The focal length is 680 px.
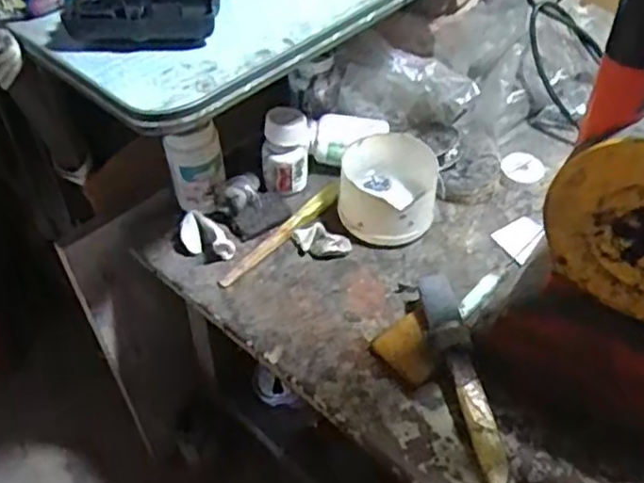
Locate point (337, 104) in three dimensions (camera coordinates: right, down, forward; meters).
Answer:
(0.015, -0.139, 0.691)

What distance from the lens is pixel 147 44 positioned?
497 millimetres

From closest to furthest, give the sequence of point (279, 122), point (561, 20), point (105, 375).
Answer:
point (279, 122) → point (561, 20) → point (105, 375)

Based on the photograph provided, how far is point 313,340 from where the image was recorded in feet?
1.818

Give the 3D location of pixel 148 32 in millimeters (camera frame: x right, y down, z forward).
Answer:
(-126, -152, 491)

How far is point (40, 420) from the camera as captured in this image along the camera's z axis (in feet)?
3.240

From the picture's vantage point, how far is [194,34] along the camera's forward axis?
1.643 feet

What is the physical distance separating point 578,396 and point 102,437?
0.750 m

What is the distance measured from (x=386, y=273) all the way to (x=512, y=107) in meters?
0.240

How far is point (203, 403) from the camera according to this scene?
813 millimetres

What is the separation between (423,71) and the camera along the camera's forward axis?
2.165ft

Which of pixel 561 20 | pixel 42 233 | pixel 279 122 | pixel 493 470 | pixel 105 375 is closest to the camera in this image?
pixel 493 470

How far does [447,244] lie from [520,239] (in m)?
0.066

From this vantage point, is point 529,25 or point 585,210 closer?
point 585,210

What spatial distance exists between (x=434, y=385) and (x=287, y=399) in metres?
0.320

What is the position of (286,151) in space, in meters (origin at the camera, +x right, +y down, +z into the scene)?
(-0.033, -0.084, 0.628)

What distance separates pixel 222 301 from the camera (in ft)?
1.908

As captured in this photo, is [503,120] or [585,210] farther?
[503,120]

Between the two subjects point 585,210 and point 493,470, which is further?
point 493,470

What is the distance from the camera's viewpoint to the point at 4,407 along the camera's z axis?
3.212ft

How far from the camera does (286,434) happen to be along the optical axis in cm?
84.3

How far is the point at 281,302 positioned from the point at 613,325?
0.259 m

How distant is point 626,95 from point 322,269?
30.2 centimetres
